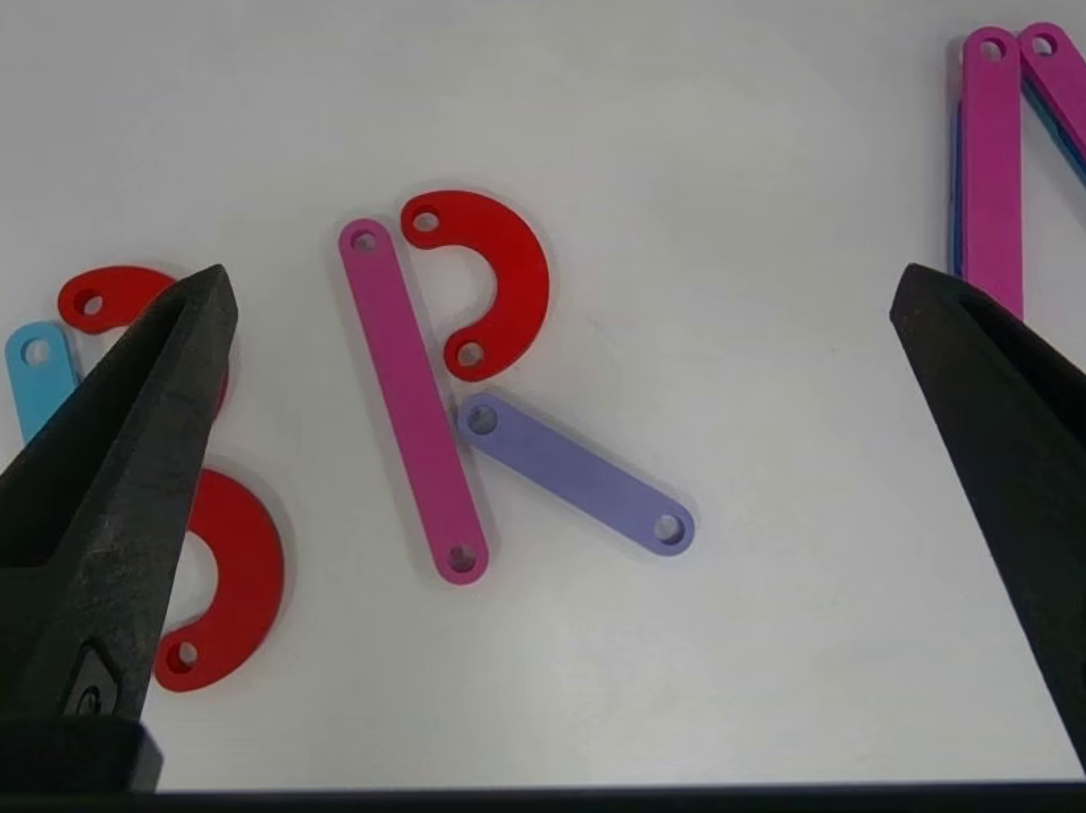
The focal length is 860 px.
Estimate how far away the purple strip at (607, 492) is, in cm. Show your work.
Physical size ≈ 8.9 cm
Edge pixels: (461, 406), (691, 541)
Size in pixels = √((691 − 461)² + (541 − 406)²) = 267 px
Depth = focal length × physical size / size in pixels = 860 × 8.9 / 267 = 28.7 cm
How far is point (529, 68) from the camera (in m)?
0.323
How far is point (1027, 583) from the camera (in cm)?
9.3
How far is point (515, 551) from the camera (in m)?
0.284
